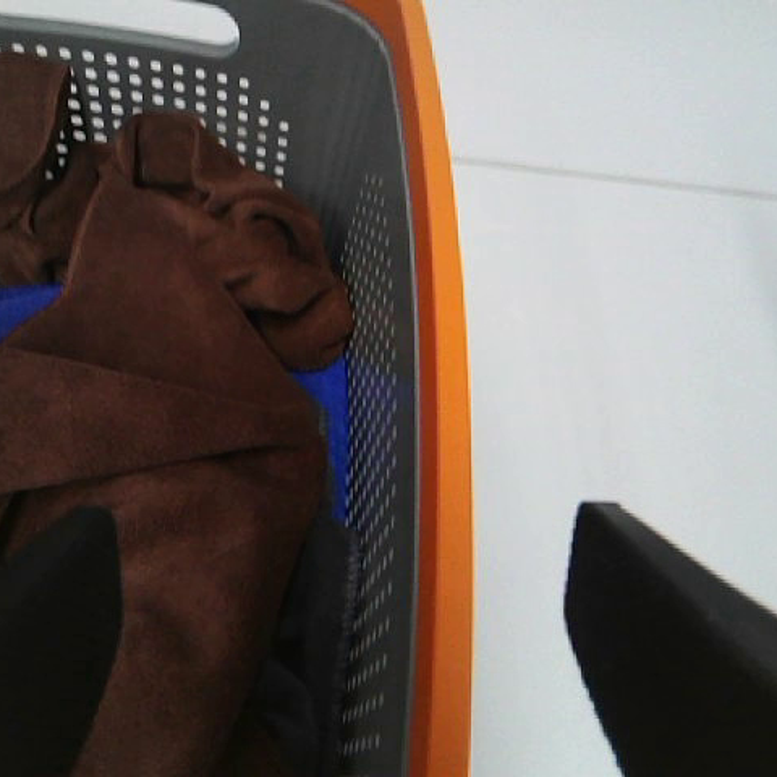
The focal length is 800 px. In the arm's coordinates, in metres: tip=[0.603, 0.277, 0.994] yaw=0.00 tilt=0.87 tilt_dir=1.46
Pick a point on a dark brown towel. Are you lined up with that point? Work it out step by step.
Dark brown towel: pixel (104, 405)
Where the gripper would land, going straight down: (262, 683)
Gap right in the image ~ -0.061 m
Gap up in the image ~ 0.088 m
Image right, in the arm's axes = (cos(yaw), sin(yaw)) = (cos(0.00), sin(0.00)) = (1.000, 0.000)
Image up, in the arm's axes = (-sin(yaw), cos(yaw)) = (0.000, 1.000)
Move = gap right * image right + gap up * image up = -0.061 * (1.000, 0.000) + 0.088 * (0.000, 1.000) = (-0.061, 0.088) m
Goal = tip + move = (0.603, 0.277) + (-0.061, 0.088) = (0.542, 0.365) m
Distance to move = sqrt((-0.061)**2 + 0.088**2) = 0.107 m
Lined up (within 0.02 m)? 0.107 >= 0.02, so no
